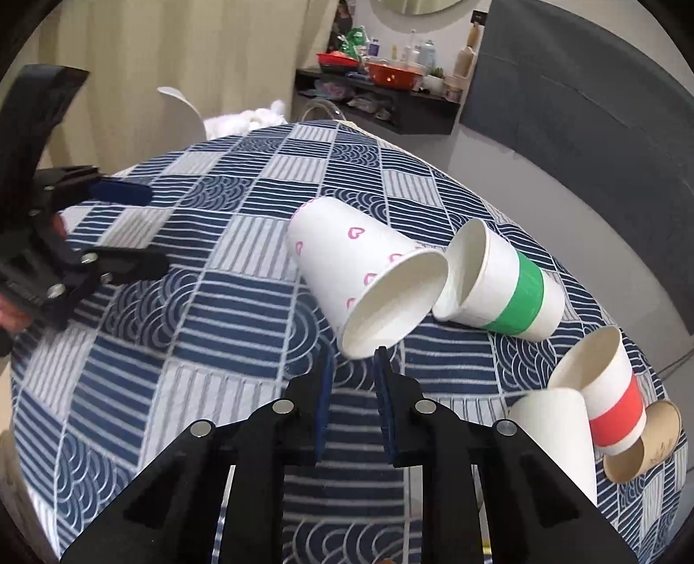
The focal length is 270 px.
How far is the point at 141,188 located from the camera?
0.536ft

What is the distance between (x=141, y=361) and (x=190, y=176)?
0.786 feet

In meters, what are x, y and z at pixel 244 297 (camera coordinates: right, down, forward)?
(-0.070, 0.011, 0.175)

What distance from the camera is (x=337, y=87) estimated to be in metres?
0.847

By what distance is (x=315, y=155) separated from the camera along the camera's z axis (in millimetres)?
344

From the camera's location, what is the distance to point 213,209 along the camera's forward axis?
0.775ft

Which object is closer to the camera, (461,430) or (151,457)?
(461,430)

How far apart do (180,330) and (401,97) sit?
779 mm

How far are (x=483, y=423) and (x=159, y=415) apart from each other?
0.193 metres

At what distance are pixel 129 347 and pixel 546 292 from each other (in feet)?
0.930

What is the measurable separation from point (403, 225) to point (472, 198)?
0.503 feet

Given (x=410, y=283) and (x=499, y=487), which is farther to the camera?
(x=410, y=283)

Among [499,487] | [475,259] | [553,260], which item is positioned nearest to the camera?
[499,487]

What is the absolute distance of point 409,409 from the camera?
77 millimetres

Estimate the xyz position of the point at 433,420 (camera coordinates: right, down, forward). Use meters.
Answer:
(0.025, 0.040, 0.069)

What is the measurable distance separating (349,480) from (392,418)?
7.0 cm

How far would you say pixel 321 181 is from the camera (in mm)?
293

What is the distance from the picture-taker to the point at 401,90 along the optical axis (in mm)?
648

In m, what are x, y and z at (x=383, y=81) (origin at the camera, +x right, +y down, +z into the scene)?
(0.105, -0.586, 0.628)

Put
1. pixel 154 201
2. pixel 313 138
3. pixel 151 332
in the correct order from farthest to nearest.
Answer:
pixel 313 138, pixel 154 201, pixel 151 332

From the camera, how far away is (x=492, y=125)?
2.310 ft

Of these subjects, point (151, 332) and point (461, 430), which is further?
point (151, 332)

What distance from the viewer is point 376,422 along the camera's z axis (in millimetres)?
134
